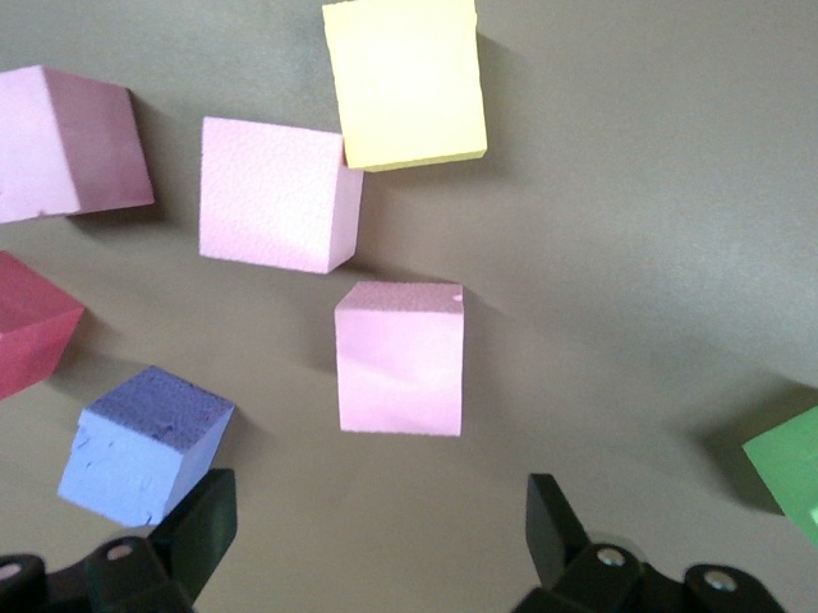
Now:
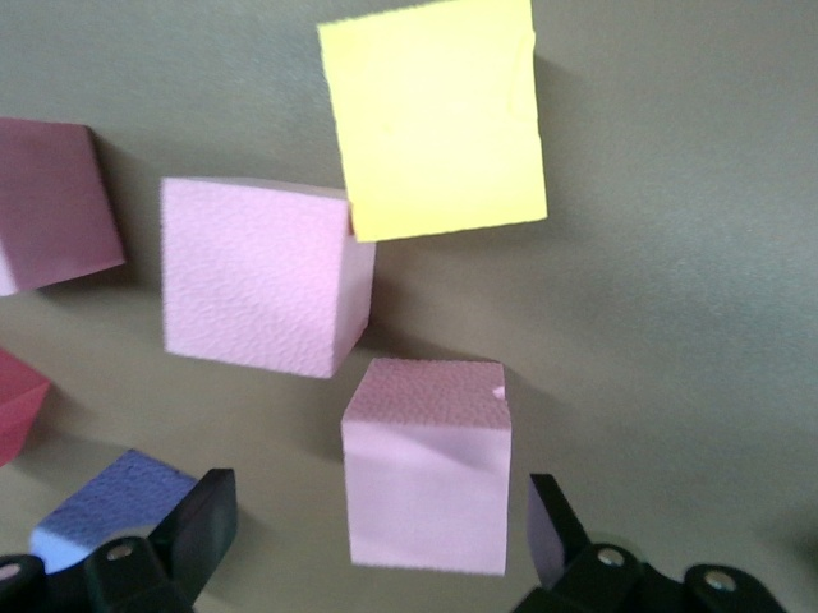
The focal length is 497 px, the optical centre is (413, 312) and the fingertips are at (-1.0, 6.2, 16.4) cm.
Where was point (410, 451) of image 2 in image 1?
[387, 334]
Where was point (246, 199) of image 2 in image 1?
[266, 134]
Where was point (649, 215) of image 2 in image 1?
[574, 163]
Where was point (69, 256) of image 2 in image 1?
[115, 189]
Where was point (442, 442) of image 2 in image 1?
[412, 327]
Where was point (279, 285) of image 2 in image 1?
[289, 200]
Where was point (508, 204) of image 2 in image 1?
[459, 139]
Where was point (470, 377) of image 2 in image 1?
[436, 290]
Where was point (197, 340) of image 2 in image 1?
[225, 244]
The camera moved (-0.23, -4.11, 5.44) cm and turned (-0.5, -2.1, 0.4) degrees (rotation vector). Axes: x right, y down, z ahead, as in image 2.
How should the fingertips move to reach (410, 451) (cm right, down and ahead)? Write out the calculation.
Same point in image 1: (387, 334)
Lens distortion: small
With the camera's turn undone = (387, 334) rotated by (0.5, 2.1, -0.4) degrees = (405, 330)
Parallax in y = 330 - 451 = -121 px
Pixels from centre = 330 - 312 = 18 px
Depth = (focal length * move down - pixels from centre * move ahead) / parallax = (497 * (-4.11) - 18 * 5.44) / (-121) = (-2042.67 - 97.92) / (-121) = -2140.59 / (-121) = 17.7 cm
Right of the camera = (x - centre x) * depth / focal length = (410 - 413) * 17.7 / 497 = -0.1 cm
Down from the camera = (y - centre y) * depth / focal length = (451 - 312) * 17.7 / 497 = 5.0 cm
Offset = (right, down, depth) - fingertips = (-0.1, 5.0, 17.7) - (-1.0, 6.2, 16.4) = (0.9, -1.2, 1.3) cm
Would closing now pinch that exact spot? maybe
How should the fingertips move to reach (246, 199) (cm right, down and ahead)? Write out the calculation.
Same point in image 1: (266, 134)
Lens distortion: small
With the camera's turn undone = (266, 134) rotated by (0.5, 2.1, -0.4) degrees = (284, 132)
Parallax in y = 132 - 199 = -67 px
Pixels from centre = 132 - 312 = -180 px
Depth = (focal length * move down - pixels from centre * move ahead) / parallax = (497 * (-4.11) - (-180) * 5.44) / (-67) = (-2042.67 - (-979.2)) / (-67) = -1063.47 / (-67) = 15.9 cm
Right of the camera = (x - centre x) * depth / focal length = (246 - 413) * 15.9 / 497 = -5.3 cm
Down from the camera = (y - centre y) * depth / focal length = (199 - 312) * 15.9 / 497 = -3.6 cm
Offset = (right, down, depth) - fingertips = (-5.3, -3.6, 15.9) - (-1.0, 6.2, 16.4) = (-4.3, -9.8, -0.5) cm
Would closing now pinch that exact spot? no
